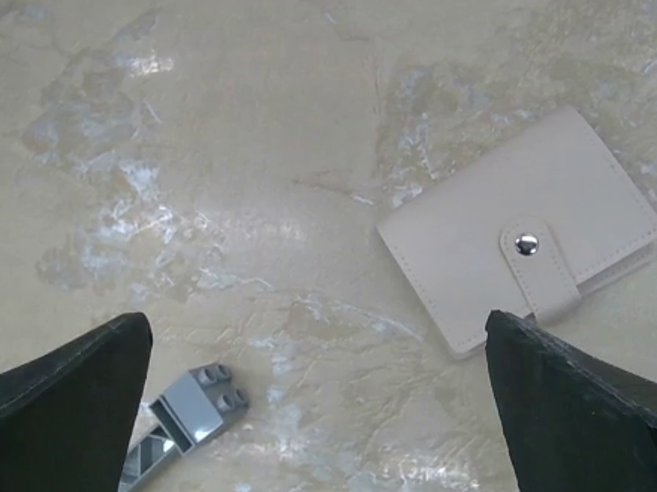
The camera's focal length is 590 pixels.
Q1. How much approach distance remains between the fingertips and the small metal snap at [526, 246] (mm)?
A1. ~86 mm

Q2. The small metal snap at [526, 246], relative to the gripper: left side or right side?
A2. right

